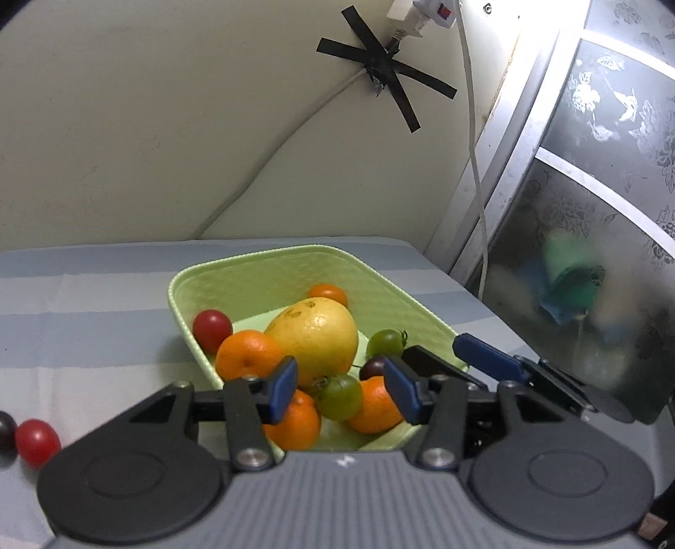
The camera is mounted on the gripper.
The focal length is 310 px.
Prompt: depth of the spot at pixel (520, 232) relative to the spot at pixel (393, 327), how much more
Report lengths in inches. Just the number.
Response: 8.8

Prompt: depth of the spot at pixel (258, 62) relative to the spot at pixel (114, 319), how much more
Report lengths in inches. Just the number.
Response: 2.1

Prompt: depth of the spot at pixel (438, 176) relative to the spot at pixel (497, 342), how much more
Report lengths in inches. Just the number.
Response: 5.6

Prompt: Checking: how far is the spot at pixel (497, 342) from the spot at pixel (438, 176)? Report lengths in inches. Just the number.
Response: 11.5

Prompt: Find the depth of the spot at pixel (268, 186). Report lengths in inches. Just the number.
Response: 13.9

